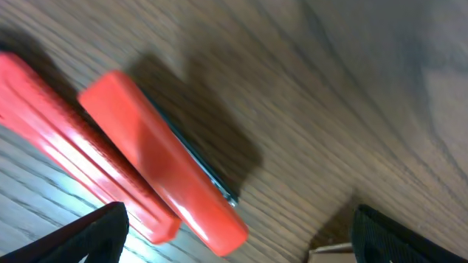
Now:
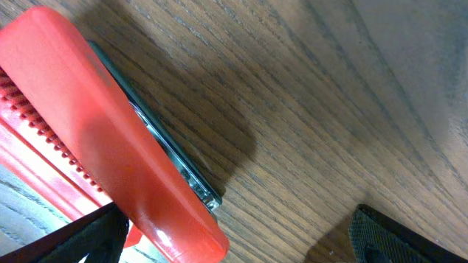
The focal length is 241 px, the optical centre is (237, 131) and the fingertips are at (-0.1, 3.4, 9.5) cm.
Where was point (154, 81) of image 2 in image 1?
[183, 111]
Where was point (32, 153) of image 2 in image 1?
[93, 166]
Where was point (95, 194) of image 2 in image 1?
[143, 198]
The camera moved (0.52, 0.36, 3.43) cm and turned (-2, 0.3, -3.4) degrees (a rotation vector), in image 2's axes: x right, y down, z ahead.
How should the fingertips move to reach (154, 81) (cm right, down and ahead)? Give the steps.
In image 1: (183, 111)
Lens distortion: small
Corrected for the turn = (183, 111) rotated by (2, -0.3, 3.4) degrees = (183, 99)
Shift in x = 183 - 154 = 29 px
Pixels from centre = 183 - 237 = -54 px
Depth = (focal length * move right - pixels from centre * move ahead) / shift = (241 * 0.52 - (-54) * 3.43) / 29 = (125.32 - (-185.22)) / 29 = 310.54 / 29 = 10.7 cm
Right of the camera = (x - centre x) * depth / focal length = (154 - 237) * 10.7 / 241 = -3.7 cm
Down from the camera = (y - centre y) * depth / focal length = (81 - 131) * 10.7 / 241 = -2.2 cm
From the fingertips = (right, down, depth) - fingertips = (-3.7, -2.2, 10.7) - (-0.1, 3.4, 9.5) = (-3.6, -5.6, 1.2) cm
Between the fingers? no
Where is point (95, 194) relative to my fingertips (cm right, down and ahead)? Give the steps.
In image 1: (143, 198)
Lens distortion: small
Corrected for the turn = (143, 198) rotated by (2, -0.3, 3.4) degrees = (139, 183)
Shift in x = 139 - 95 = 44 px
Pixels from centre = 139 - 237 = -98 px
Depth = (focal length * move right - pixels from centre * move ahead) / shift = (241 * 0.52 - (-98) * 3.43) / 44 = (125.32 - (-336.14)) / 44 = 461.46 / 44 = 10.5 cm
Right of the camera = (x - centre x) * depth / focal length = (95 - 237) * 10.5 / 241 = -6.2 cm
Down from the camera = (y - centre y) * depth / focal length = (194 - 131) * 10.5 / 241 = 2.7 cm
From the fingertips = (right, down, depth) - fingertips = (-6.2, 2.7, 10.5) - (-0.1, 3.4, 9.5) = (-6.1, -0.7, 1.0) cm
Between the fingers? no
